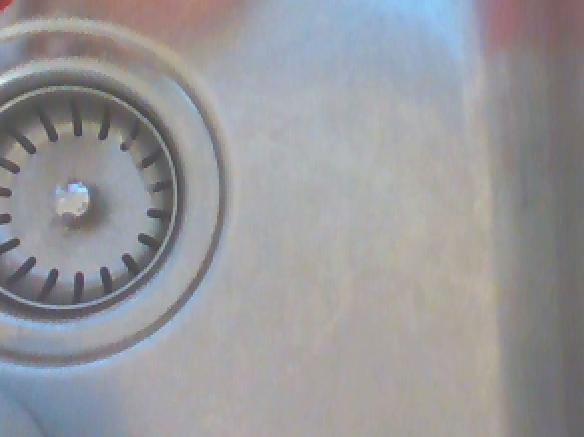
Q1. what depth is the spot at column 185, row 33 at
(Unit: mm) Number only.
A1. 418

Q2. What's the distance to the spot at column 432, row 317 from the camera position in mm? Number only.
A2. 411

Q3. What's the depth of the spot at column 364, row 333 in this frame in mm? Number only.
A3. 413

Q4. The spot at column 364, row 335 is how far from the camera in mm? Number only.
A4. 413

Q5. Could you estimate how far the spot at column 269, row 83 is from the camera in mm? Number only.
A5. 415

Q6. I'd like the distance from the camera to the spot at column 91, row 261. (Unit: mm) Number only.
A6. 421

Q7. Give me the range from the camera to the spot at column 229, row 359. (Unit: mm) Number only.
A7. 415

